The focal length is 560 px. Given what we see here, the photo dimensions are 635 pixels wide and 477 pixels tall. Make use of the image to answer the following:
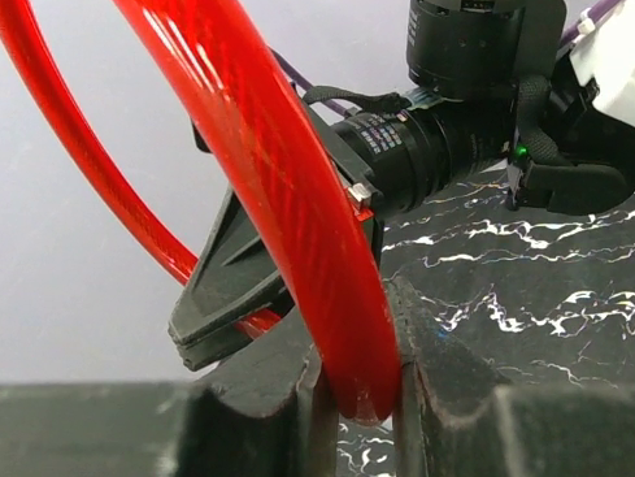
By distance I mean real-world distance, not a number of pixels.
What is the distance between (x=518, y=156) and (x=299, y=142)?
0.767 ft

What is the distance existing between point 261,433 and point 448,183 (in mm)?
267

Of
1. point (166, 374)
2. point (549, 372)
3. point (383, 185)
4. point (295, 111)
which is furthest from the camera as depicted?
point (166, 374)

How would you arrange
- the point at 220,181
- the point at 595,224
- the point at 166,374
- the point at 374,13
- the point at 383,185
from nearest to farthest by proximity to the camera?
the point at 383,185
the point at 595,224
the point at 374,13
the point at 166,374
the point at 220,181

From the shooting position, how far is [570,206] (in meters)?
0.282

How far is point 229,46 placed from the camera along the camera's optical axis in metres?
0.069

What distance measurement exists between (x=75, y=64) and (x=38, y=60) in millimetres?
653

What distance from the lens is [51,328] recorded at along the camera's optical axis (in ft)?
2.255

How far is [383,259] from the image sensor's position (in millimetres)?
767

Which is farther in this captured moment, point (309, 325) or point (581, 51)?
point (581, 51)

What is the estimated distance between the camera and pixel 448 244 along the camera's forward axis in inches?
27.91

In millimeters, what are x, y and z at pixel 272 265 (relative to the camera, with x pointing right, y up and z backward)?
(-18, -11, -234)

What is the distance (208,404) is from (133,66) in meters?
0.835

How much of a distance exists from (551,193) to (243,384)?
0.244m

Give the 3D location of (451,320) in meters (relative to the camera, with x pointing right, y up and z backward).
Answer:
(0.153, -0.093, -0.631)

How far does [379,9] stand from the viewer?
0.660 meters

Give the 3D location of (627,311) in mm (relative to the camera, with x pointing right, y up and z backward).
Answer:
(295, -70, -508)

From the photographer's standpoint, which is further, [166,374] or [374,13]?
[166,374]

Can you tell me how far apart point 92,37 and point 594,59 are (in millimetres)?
677

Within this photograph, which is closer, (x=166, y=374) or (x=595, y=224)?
(x=595, y=224)

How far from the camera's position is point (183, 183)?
0.840 metres

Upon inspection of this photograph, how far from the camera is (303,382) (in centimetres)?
7.9

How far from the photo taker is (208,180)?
875 millimetres
